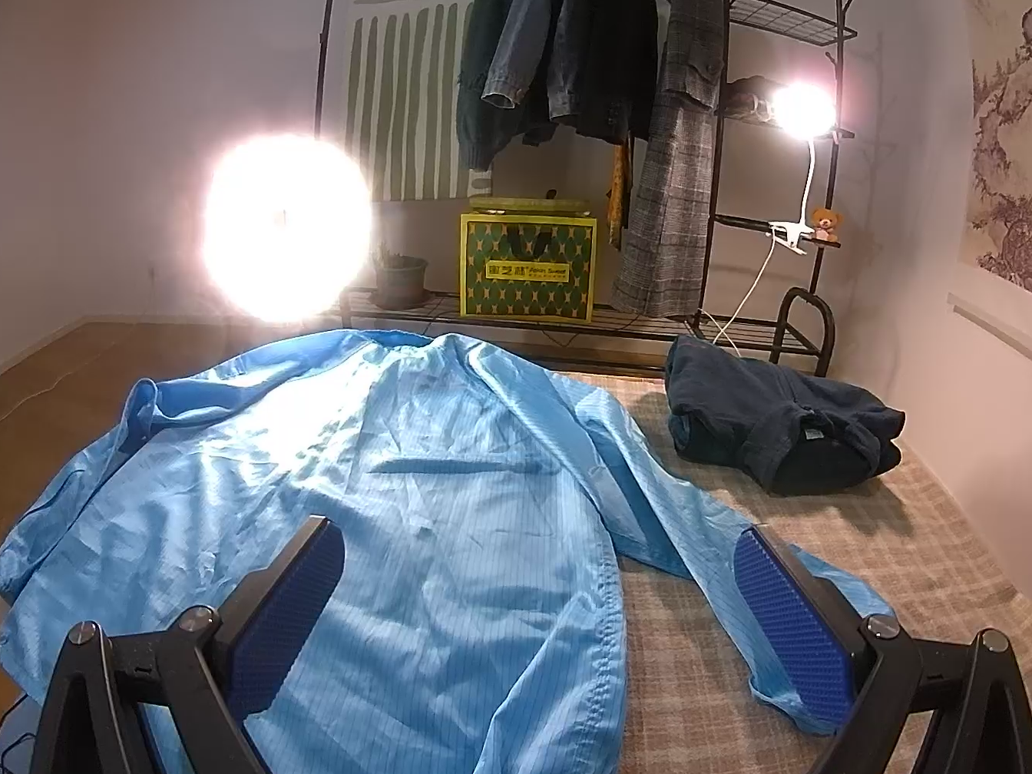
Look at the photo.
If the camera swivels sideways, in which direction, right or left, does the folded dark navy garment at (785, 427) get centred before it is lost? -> right
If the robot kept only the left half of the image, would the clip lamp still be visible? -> no
